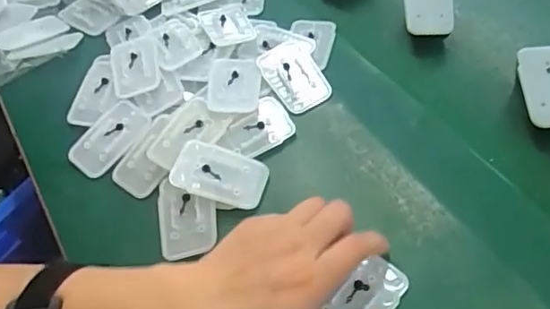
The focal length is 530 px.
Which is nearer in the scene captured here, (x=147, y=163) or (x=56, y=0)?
(x=147, y=163)

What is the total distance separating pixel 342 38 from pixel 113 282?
0.301 metres

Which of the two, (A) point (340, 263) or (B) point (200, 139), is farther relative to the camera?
(B) point (200, 139)

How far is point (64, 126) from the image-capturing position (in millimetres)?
477

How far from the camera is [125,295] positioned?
0.304m

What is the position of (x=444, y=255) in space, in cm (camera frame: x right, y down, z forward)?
(11.6, 6.9, 35.6)

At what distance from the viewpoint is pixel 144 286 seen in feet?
1.007

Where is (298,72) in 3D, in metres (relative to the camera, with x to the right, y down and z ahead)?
(0.022, -0.073, 0.463)

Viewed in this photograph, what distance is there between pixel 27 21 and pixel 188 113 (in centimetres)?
23.1

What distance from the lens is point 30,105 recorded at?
49.4 centimetres

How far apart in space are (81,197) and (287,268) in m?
0.203

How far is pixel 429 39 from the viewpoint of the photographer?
1.520 ft

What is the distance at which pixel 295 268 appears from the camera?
0.309 metres

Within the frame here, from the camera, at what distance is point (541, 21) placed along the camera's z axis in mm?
664

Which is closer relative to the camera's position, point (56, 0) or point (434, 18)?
point (434, 18)

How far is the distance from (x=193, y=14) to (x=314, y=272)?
316 millimetres

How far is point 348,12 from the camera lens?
1.686 feet

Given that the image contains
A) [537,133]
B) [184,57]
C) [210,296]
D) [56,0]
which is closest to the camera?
[210,296]

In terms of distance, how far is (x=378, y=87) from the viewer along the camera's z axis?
460mm

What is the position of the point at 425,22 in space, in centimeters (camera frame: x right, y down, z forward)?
(13.5, -11.8, 45.9)

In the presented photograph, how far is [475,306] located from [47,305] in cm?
25.6

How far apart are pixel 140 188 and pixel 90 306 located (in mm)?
133

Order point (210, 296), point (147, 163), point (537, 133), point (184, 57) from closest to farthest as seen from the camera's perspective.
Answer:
1. point (210, 296)
2. point (537, 133)
3. point (147, 163)
4. point (184, 57)
